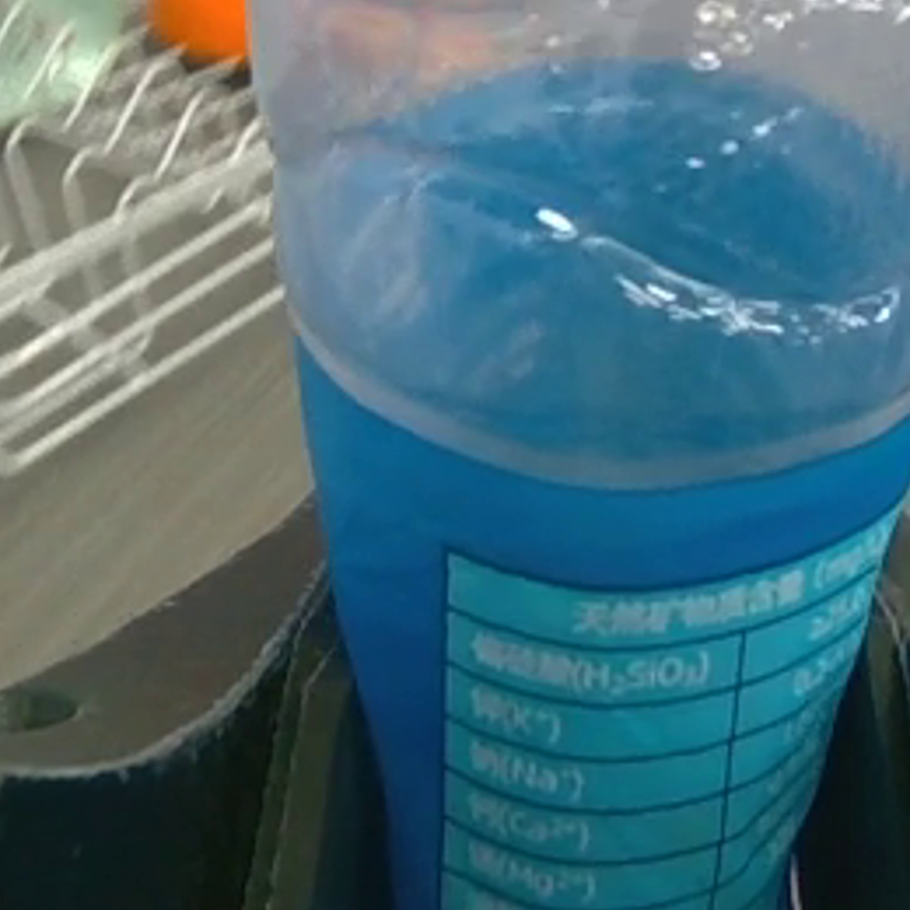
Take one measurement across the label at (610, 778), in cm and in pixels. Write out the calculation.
Actual size ~ 2.5 cm
Edges: (447, 775), (814, 782)
Size in the image = sqrt((814 - 447)**2 + (782 - 775)**2) = 367 px
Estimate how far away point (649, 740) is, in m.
0.082
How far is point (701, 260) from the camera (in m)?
0.073
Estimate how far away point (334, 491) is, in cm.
8.3
